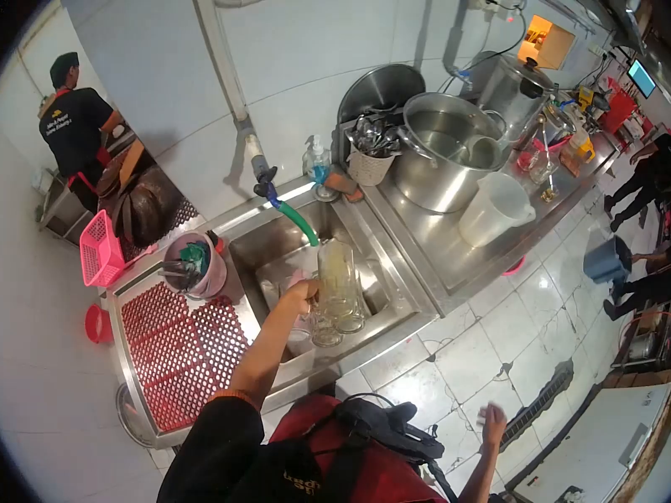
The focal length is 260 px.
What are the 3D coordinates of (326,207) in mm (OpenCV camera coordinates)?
(-31, -141, 828)

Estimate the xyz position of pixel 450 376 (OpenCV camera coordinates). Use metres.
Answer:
(0.688, 0.762, 1.330)

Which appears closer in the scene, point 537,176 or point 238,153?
point 238,153

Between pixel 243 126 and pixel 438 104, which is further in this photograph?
pixel 438 104

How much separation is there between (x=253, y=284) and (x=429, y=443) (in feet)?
2.678

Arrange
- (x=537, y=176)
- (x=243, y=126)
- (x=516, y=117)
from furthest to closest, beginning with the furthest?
(x=537, y=176), (x=516, y=117), (x=243, y=126)

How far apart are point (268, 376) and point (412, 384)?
1241 mm

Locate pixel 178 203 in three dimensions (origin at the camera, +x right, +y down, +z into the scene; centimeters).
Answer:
(-57.6, -17.7, 80.7)

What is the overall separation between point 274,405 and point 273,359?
0.244m

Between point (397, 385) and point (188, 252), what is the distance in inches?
52.59

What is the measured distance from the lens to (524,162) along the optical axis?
838 millimetres

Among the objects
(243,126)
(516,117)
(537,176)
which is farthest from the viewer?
(537,176)

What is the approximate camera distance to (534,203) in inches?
31.16

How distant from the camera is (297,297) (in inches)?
20.94

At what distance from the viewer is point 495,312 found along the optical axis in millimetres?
1463

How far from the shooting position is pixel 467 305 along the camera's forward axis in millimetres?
1483

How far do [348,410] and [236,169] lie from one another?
662 millimetres

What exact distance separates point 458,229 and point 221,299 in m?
0.752

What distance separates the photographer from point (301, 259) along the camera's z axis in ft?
3.564

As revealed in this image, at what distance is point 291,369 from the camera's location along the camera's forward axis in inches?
24.21

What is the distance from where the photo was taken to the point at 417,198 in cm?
78.9

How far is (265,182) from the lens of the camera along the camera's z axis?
0.436 meters

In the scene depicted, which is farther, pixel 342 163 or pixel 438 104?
pixel 342 163
